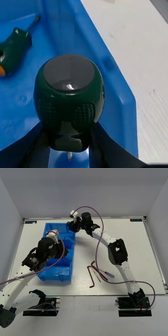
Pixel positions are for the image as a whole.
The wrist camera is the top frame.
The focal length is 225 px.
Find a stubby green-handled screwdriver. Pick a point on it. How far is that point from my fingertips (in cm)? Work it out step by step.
Where the fingertips would meet: at (69, 124), depth: about 14.9 cm
Stubby green-handled screwdriver: at (69, 93), depth: about 9.9 cm
Ahead = object depth - fingertip depth = 9.9 - 14.9 = -5.0 cm
Right of the fingertips: about 0.2 cm
Down from the fingertips: about -1.9 cm
Straight-line distance = sqrt(ahead^2 + right^2 + down^2) = sqrt((-5.0)^2 + 0.2^2 + (-1.9)^2) = 5.4 cm
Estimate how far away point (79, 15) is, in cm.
16.9
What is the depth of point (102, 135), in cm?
11.2
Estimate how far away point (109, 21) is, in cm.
30.5
